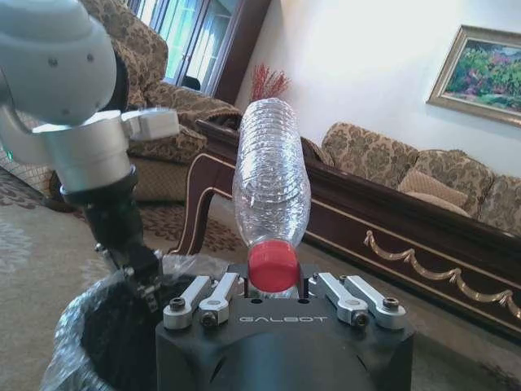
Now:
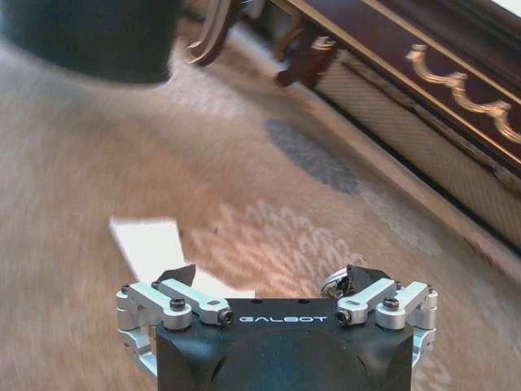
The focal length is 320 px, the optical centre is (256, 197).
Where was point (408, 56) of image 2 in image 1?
[365, 242]
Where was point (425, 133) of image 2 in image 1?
hidden
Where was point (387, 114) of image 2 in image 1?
hidden
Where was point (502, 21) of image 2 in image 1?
[426, 210]
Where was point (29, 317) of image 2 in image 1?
out of view
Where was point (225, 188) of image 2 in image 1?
out of view
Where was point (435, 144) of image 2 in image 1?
hidden
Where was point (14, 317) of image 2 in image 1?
out of view
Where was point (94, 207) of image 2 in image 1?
out of view
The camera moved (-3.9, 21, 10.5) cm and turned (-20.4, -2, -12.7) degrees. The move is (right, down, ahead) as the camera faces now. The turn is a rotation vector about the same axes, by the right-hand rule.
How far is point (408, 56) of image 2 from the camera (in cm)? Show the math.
In image 1: (365, 242)
Lens distortion: small
Corrected for the turn = (365, 242) rotated by (20.4, 2, 12.7) degrees = (378, 152)
Parallax in y = 152 - 56 = 96 px
Pixels from centre = 152 - 197 = -45 px
Depth = (focal length * move down - pixels from centre * move ahead) / parallax = (320 * 21 - (-45) * 10.5) / 96 = (6720 - (-472.5)) / 96 = 7192.5 / 96 = 74.9 cm
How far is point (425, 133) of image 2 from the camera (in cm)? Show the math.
In image 1: hidden, so can't triangulate
Depth ≈ 178.9 cm
